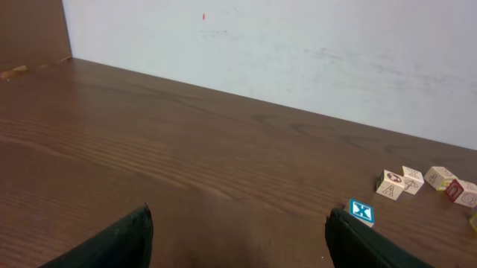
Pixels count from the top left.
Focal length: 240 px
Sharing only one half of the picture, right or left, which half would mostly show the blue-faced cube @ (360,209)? Right
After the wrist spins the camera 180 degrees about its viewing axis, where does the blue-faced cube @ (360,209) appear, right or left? Left
